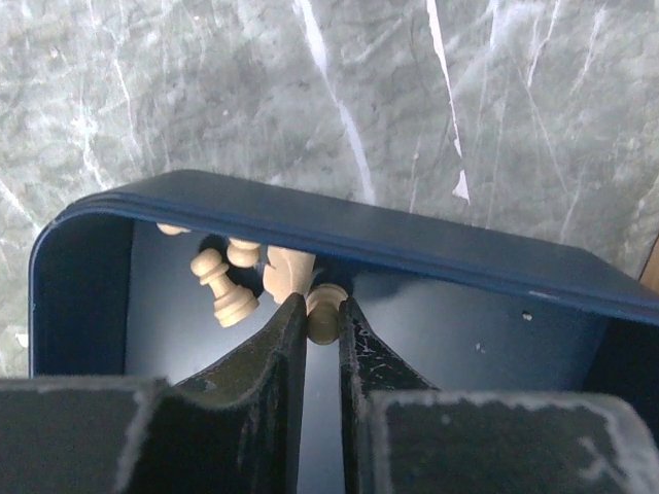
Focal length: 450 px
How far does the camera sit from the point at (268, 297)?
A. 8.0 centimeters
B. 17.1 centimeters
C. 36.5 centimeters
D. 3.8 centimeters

B

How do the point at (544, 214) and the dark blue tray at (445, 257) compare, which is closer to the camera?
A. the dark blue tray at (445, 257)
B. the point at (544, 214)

A

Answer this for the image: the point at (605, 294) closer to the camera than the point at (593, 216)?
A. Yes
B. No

A

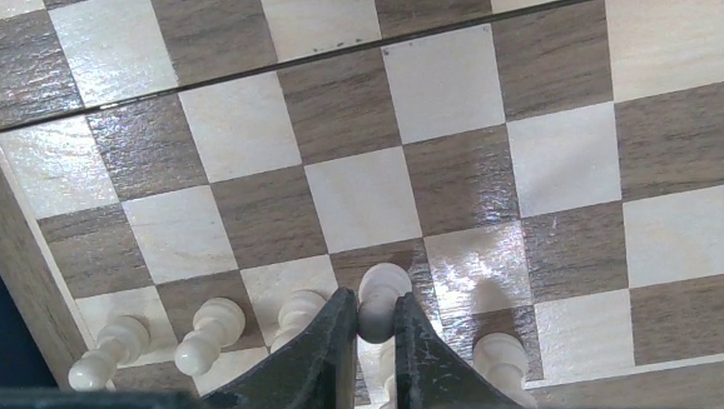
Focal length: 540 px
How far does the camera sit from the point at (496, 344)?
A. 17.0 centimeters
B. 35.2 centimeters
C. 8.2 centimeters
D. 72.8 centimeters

A

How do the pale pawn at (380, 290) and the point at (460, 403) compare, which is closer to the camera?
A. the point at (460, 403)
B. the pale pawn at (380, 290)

A

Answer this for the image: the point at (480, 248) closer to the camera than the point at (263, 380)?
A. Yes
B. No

B

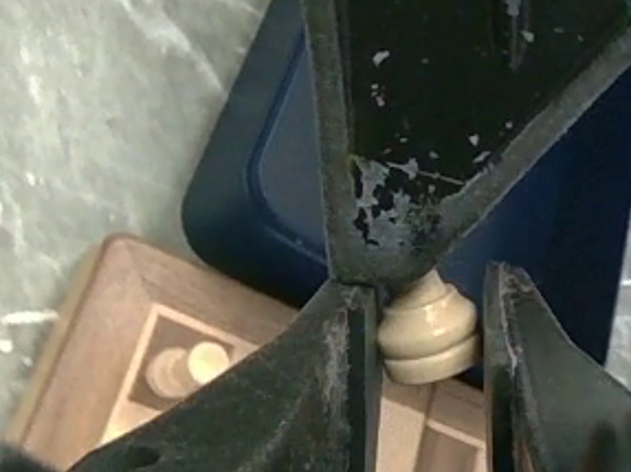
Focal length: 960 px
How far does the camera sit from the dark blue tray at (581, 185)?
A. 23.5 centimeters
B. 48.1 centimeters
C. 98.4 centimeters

B

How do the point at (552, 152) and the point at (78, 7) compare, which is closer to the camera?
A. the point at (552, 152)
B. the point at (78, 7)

B

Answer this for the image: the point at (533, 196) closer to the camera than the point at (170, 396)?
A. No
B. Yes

A

